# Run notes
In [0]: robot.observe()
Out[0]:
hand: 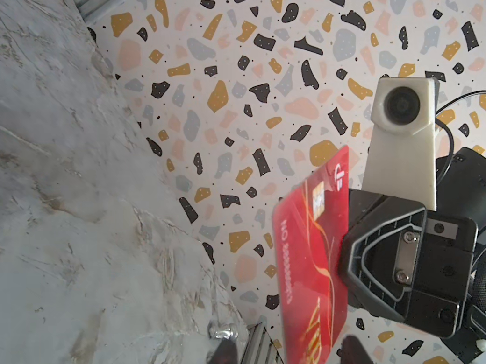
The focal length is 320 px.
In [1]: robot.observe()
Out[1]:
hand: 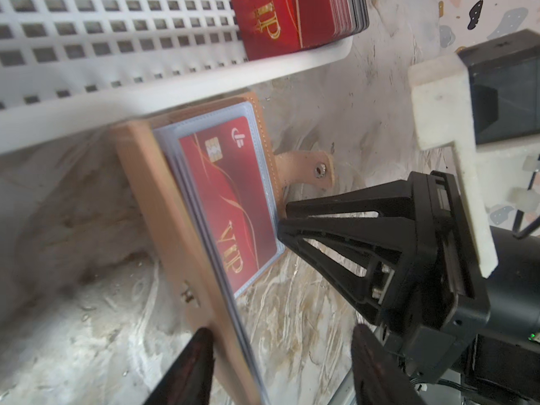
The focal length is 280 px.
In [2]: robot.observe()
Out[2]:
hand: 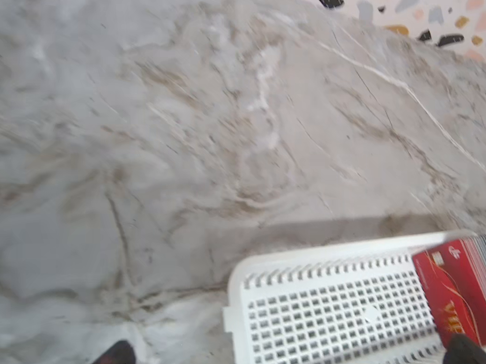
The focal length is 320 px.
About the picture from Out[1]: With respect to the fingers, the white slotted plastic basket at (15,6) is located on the left.
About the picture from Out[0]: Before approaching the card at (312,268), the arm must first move 0.3 inches to the right and 0.5 inches up.
